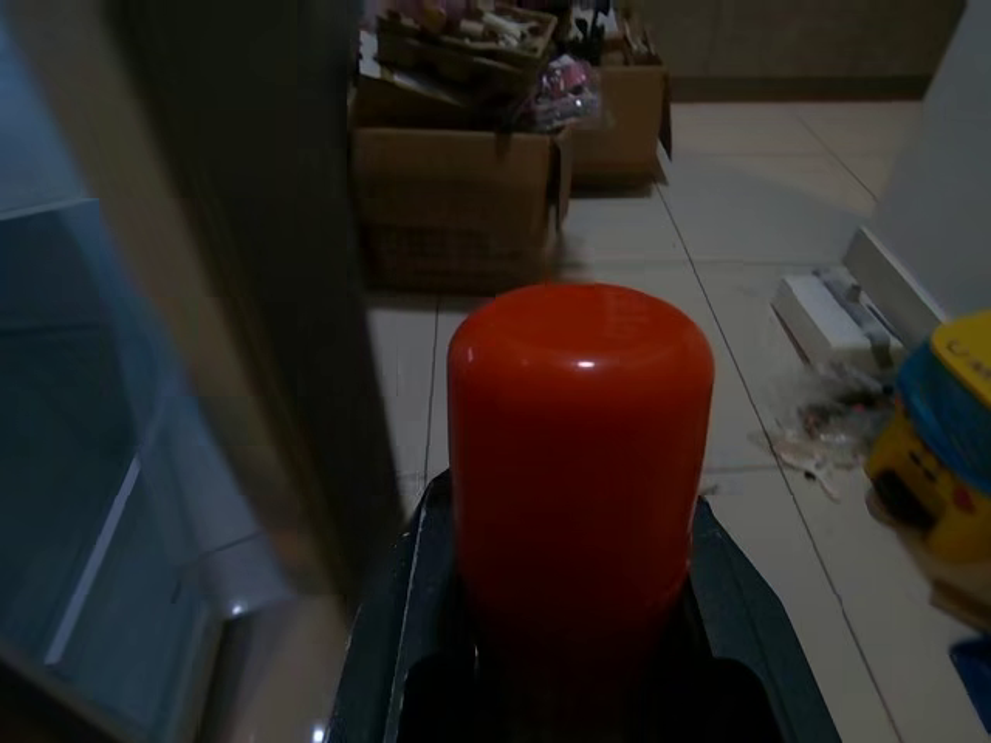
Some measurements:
the red container width (real) (inches) = 1
